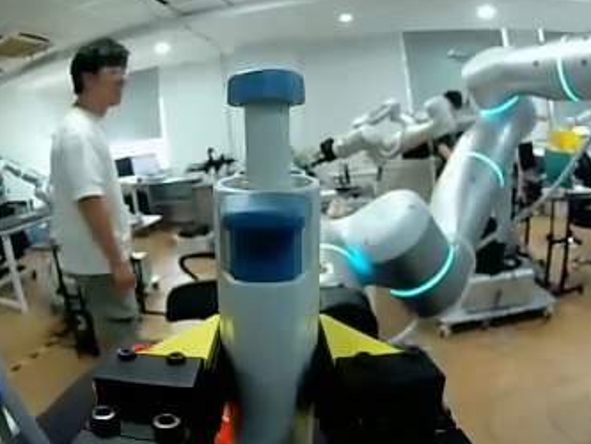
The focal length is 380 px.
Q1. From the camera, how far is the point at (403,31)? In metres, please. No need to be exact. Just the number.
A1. 4.7

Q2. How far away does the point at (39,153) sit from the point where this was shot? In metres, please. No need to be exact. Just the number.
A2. 4.8

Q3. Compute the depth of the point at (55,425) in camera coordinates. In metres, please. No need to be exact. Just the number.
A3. 0.5

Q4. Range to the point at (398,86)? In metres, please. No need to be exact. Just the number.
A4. 4.9

